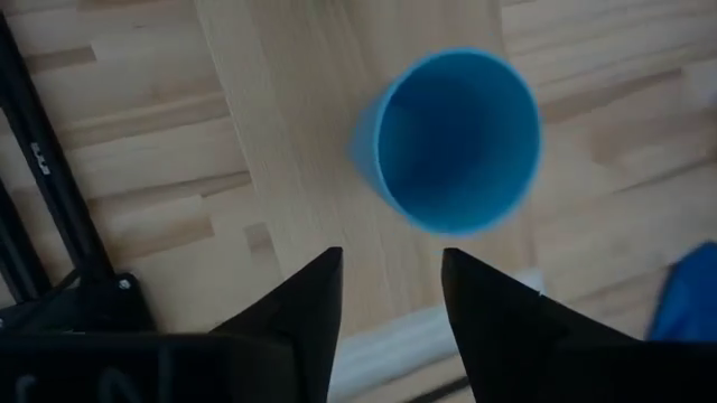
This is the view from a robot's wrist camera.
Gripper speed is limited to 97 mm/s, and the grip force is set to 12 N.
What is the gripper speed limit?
97 mm/s

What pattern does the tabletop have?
It has wood grain in strips of lighter and darker brown.

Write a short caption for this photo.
A robot gripper's view looking down over a wooden surface with a drinking vessel on it.

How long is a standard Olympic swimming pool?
50 metres

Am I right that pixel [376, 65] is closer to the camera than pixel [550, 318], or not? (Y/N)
N

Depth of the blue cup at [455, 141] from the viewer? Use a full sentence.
The z-distance from the camera to the blue cup at [455, 141] is 21.1cm.

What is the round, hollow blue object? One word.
Cup

